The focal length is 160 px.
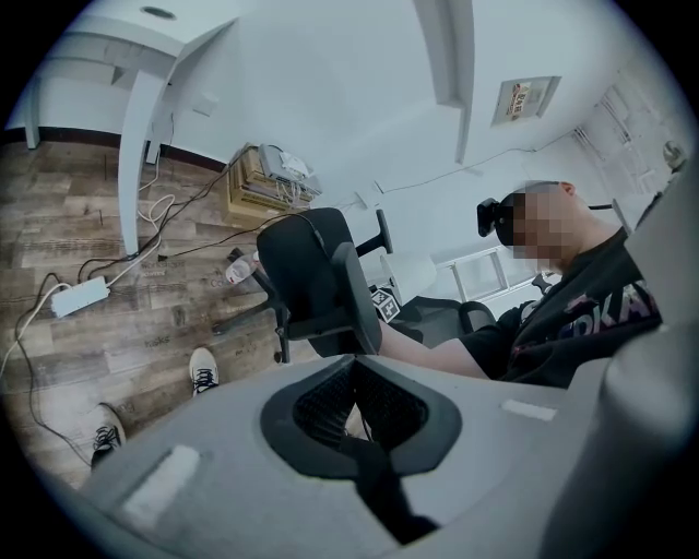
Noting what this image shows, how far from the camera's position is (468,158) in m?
1.03

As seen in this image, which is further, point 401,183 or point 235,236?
point 401,183

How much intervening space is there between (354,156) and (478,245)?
1.23 m

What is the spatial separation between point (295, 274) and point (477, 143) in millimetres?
1536

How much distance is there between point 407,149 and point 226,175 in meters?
1.20

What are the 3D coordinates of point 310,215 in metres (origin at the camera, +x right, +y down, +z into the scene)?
(-0.144, -0.211, 0.561)

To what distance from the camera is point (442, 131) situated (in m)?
0.84

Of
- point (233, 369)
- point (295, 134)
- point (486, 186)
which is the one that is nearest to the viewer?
point (233, 369)

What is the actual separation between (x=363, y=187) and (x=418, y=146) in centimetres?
54.6

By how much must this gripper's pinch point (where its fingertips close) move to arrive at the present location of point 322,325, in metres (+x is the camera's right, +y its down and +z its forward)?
(-0.072, 0.062, 0.249)

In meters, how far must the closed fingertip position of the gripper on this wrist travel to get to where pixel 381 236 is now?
0.72

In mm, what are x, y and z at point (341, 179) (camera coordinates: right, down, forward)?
(-76, -736, 1176)

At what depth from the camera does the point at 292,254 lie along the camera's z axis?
434mm

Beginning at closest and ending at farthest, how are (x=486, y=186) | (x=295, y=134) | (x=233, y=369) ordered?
1. (x=233, y=369)
2. (x=295, y=134)
3. (x=486, y=186)

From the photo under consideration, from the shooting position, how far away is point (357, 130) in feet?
2.65

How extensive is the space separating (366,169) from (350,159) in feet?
0.56

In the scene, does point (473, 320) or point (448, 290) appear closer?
point (473, 320)

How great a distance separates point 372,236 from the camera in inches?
62.46

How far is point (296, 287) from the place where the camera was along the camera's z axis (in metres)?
0.43

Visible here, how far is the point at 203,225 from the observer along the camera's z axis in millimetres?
647

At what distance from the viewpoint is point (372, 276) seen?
5.565ft

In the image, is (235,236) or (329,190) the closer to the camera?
(235,236)

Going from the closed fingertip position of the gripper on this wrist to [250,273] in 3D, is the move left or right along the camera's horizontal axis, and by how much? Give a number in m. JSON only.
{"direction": "left", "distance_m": 0.472}

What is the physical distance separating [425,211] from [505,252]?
0.79 m

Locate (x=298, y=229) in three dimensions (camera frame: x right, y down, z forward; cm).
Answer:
(-15.9, -13.6, 47.9)

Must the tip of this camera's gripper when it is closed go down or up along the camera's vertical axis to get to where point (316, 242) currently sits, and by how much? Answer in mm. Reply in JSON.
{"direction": "up", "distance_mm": 159}

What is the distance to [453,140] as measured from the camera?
0.91m
